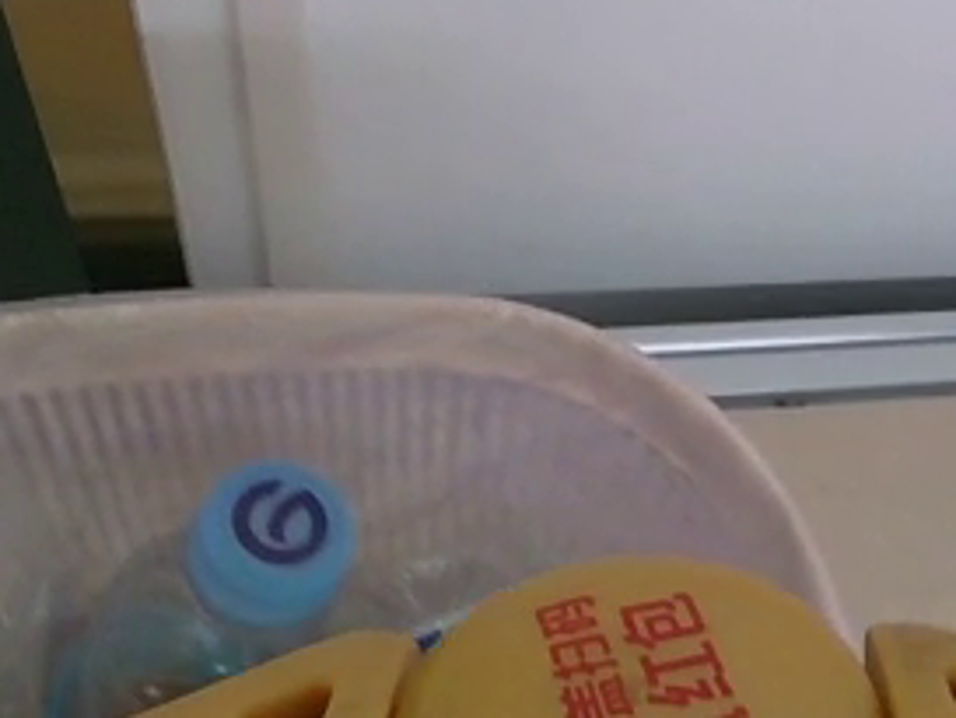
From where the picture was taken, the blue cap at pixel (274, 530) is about 28 centimeters away.
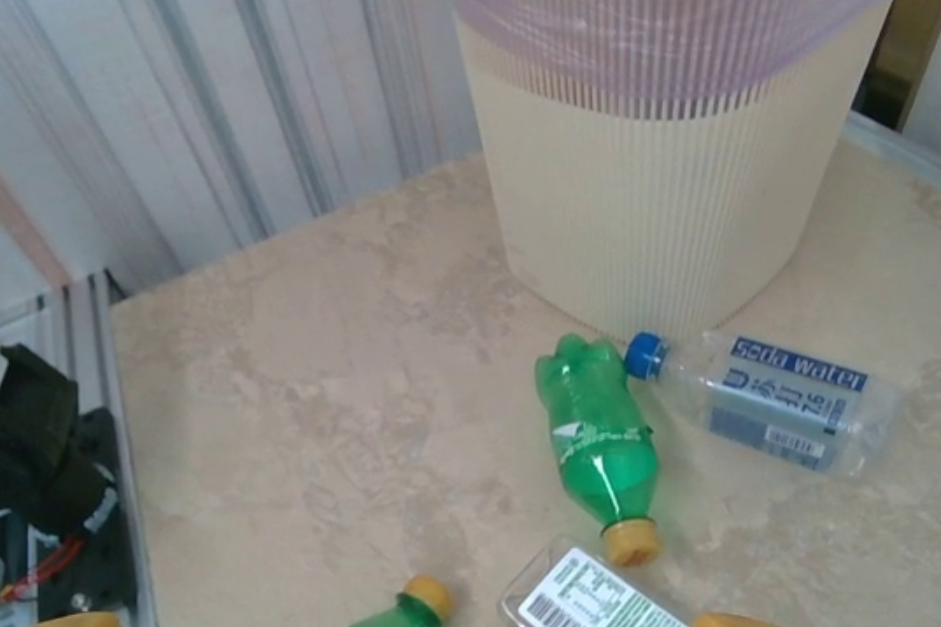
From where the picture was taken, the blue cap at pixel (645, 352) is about 48 centimeters away.
